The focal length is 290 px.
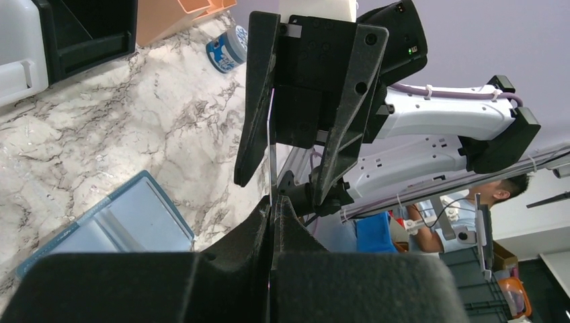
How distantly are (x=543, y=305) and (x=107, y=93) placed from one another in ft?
11.532

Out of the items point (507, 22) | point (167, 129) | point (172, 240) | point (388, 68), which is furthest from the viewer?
point (507, 22)

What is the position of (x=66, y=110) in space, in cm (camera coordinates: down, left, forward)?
(-5.3, 21.5, 28.1)

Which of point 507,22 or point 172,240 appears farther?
point 507,22

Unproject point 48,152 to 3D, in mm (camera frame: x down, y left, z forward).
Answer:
(-11, 212, 254)

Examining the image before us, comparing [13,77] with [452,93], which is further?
[452,93]

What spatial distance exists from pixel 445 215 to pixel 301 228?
0.882 meters

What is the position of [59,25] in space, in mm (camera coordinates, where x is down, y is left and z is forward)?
(-146, 239, 302)

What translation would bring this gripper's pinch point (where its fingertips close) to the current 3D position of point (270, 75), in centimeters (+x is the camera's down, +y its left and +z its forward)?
(-8.1, 0.5, 5.2)

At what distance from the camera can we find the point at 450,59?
663 mm

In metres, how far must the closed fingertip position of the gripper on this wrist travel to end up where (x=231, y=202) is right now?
0.324

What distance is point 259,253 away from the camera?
0.078 m

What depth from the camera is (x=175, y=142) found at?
1.299ft

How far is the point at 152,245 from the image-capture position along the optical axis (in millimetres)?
301

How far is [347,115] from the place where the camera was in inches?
7.41

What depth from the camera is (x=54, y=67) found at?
0.240 metres

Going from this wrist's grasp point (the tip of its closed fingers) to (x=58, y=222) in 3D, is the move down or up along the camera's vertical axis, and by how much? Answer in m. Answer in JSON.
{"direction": "down", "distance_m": 0.030}

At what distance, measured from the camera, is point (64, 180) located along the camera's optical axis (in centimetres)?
25.9

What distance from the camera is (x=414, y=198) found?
2.729 feet

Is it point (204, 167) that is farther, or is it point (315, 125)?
point (204, 167)

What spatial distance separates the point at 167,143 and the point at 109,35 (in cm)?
13.8

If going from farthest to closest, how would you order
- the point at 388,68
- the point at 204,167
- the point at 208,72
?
the point at 208,72, the point at 204,167, the point at 388,68

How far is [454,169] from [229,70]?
1.438 feet

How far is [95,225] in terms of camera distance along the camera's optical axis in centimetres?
25.8

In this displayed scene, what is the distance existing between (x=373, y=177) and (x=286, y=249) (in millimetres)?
442

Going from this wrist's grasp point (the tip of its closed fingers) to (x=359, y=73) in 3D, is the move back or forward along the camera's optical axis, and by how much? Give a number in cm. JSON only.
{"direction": "forward", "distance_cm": 4.3}

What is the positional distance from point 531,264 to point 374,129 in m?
3.291
